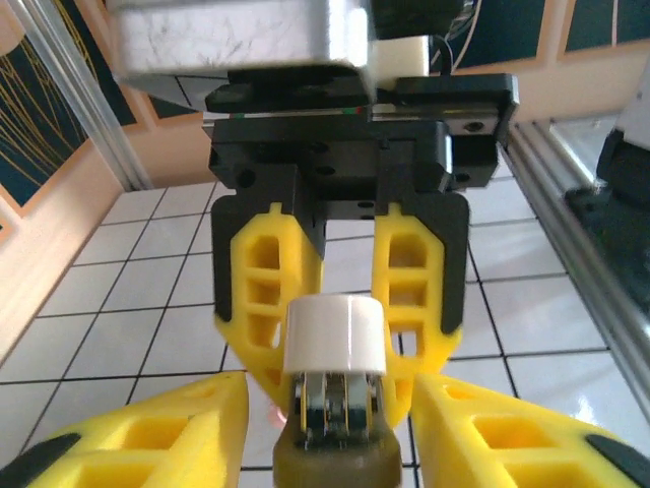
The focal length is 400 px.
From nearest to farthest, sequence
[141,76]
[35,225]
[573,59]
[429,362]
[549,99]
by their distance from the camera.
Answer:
1. [141,76]
2. [429,362]
3. [35,225]
4. [573,59]
5. [549,99]

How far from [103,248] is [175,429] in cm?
67.4

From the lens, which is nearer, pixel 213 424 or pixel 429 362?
pixel 213 424

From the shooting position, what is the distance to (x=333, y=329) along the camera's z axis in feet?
0.27

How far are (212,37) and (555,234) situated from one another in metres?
0.55

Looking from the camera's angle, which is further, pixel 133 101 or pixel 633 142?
pixel 133 101

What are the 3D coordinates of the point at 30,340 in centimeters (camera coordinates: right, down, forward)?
(-38.9, 12.5, 53.0)

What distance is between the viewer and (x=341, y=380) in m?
0.08

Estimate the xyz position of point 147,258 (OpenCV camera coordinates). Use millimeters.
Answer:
(-269, 19, 615)

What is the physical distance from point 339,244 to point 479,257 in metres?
0.18

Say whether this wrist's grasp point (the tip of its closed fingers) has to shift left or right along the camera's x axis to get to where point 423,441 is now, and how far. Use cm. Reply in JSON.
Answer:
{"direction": "right", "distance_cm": 2.0}

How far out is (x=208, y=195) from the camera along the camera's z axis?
0.71m

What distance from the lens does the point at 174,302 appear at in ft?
1.76

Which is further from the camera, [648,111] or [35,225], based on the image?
[35,225]

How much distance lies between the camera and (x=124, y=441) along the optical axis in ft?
0.23

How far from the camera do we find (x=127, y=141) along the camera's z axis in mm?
761

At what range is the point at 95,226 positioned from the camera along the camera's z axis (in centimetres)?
71.0

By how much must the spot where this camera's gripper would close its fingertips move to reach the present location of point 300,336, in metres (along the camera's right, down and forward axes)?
(-0.006, -0.015, -0.008)

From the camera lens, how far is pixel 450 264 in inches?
4.36

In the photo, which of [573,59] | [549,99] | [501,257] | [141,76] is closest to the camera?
[141,76]

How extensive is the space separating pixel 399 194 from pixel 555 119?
73.7cm

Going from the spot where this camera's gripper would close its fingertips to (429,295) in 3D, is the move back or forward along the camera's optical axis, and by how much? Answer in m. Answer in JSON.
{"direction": "forward", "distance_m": 0.019}

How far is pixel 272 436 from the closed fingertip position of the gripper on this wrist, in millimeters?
329

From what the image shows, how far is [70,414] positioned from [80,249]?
315mm

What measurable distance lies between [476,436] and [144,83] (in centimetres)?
8.0

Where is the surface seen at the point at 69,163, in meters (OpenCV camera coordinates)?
(-0.424, -0.139, 0.666)

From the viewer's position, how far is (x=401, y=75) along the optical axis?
0.12m
